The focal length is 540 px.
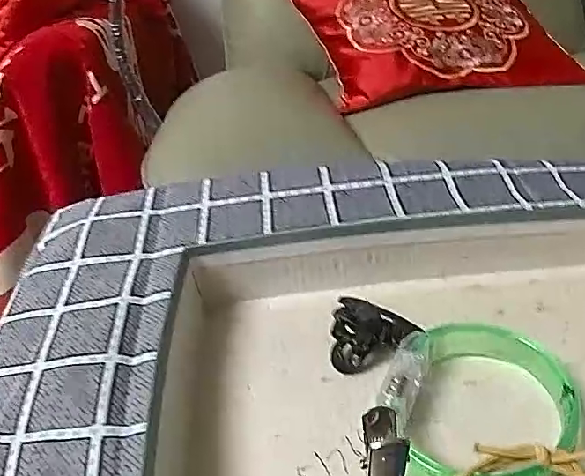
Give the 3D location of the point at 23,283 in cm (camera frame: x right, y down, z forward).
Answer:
(-16.5, 1.9, 30.3)

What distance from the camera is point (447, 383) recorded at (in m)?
0.199

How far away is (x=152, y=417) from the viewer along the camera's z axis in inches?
6.60

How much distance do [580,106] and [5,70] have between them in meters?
0.793

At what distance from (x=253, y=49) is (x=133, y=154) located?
0.414 m

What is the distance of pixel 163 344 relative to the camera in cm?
19.5

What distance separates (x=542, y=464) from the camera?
0.491 ft

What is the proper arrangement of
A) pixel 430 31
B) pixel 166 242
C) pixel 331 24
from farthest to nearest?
pixel 331 24
pixel 430 31
pixel 166 242

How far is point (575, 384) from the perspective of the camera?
0.619 feet

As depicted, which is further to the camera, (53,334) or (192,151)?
(192,151)

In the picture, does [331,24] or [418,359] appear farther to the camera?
[331,24]

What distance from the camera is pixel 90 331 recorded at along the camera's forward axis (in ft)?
0.846

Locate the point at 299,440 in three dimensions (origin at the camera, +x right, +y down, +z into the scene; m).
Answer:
(0.002, 0.073, 0.187)

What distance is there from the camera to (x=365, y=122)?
726 millimetres

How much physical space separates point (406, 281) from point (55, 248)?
0.220m

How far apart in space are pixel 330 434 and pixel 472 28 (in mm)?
773

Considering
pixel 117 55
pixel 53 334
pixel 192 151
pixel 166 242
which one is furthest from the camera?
pixel 117 55

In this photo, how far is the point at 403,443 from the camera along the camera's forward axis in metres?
0.128

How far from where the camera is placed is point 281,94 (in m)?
0.716

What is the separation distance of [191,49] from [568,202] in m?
1.352

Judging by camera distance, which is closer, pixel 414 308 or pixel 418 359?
pixel 418 359

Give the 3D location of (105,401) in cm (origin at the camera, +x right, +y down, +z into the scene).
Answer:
(-8.3, 6.6, 21.9)

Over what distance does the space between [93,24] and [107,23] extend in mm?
49
